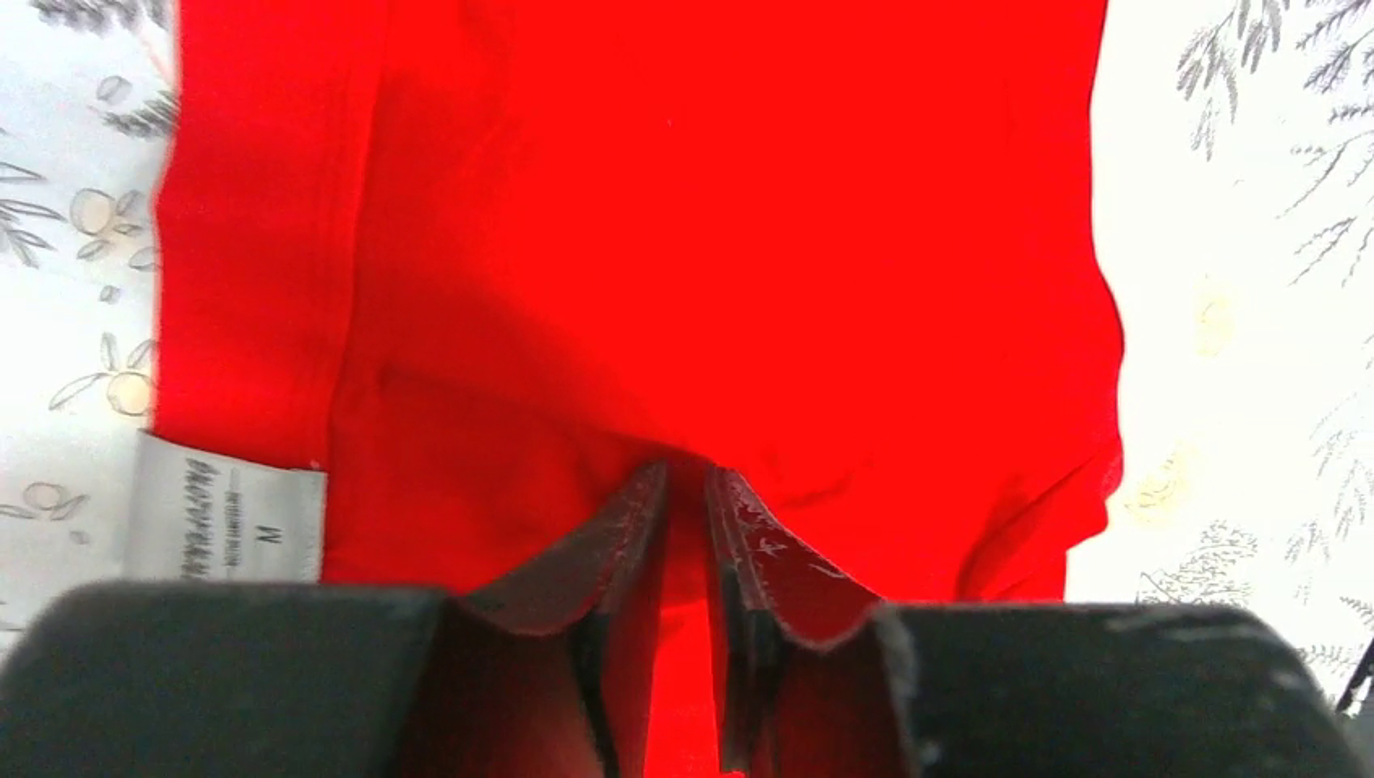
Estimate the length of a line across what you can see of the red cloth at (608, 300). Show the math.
Physical size ≈ 20.6 cm
Edges: (161, 300), (1110, 300)
Size in pixels = 1110 - 161 = 949 px
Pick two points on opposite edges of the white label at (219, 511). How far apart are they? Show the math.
Physical size ≈ 3.7 cm
Edges: (133, 505), (320, 519)
Size in pixels = sqrt((320 - 133)^2 + (519 - 505)^2) = 188 px
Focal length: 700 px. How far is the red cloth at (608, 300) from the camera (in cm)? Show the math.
Depth = focal length * physical size / size in pixels = 700 * 20.6 / 949 = 15.2 cm
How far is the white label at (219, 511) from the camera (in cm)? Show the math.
Depth = focal length * physical size / size in pixels = 700 * 3.7 / 188 = 13.8 cm
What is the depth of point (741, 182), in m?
0.145
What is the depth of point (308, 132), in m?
0.128
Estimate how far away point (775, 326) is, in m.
0.154
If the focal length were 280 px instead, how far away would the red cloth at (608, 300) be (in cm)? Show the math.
Depth = focal length * physical size / size in pixels = 280 * 20.6 / 949 = 6.1 cm
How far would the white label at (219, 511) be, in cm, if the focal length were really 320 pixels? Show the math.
Depth = focal length * physical size / size in pixels = 320 * 3.7 / 188 = 6.3 cm
